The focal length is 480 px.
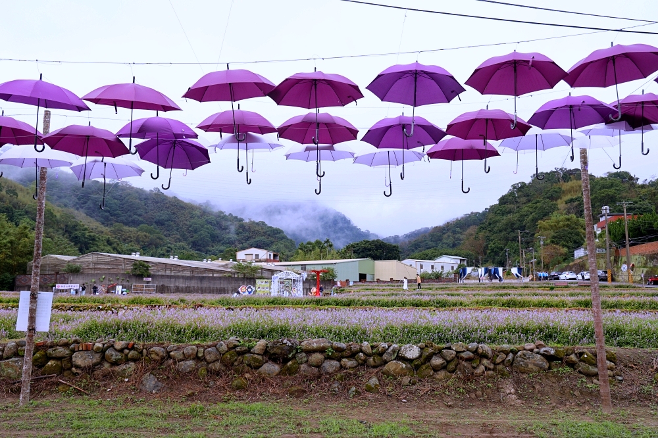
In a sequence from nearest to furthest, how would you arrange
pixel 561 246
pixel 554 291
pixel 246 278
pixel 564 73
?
pixel 564 73 < pixel 554 291 < pixel 246 278 < pixel 561 246

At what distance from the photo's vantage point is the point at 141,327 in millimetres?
8492

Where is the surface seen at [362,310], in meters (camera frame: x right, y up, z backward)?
(0.80, -2.15, -11.38)

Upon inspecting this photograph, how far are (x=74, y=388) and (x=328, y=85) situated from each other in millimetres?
5998

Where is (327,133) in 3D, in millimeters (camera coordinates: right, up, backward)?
(-30, 1564, -8836)

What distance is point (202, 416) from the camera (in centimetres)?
624

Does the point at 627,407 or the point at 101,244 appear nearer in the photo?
the point at 627,407

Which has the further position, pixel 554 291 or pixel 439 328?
pixel 554 291

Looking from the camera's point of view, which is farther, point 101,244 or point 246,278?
point 101,244

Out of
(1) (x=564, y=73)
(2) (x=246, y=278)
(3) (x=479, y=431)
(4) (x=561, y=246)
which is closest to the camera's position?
(3) (x=479, y=431)

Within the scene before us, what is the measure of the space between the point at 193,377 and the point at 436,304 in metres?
10.5

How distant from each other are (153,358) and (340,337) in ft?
10.0

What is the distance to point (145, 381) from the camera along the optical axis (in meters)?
7.28

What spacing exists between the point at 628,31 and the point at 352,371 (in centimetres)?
654

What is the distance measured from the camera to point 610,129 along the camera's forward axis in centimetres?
809

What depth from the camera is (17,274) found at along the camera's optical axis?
37.7 meters

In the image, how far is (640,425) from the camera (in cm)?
591

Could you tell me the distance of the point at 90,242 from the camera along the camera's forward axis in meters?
59.3

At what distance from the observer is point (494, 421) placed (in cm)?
611

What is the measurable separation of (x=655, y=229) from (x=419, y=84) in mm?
56779

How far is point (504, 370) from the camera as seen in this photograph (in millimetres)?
7332

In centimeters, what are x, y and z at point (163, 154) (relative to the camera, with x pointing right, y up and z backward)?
(-321, 126, -933)

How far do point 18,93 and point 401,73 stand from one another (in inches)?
216
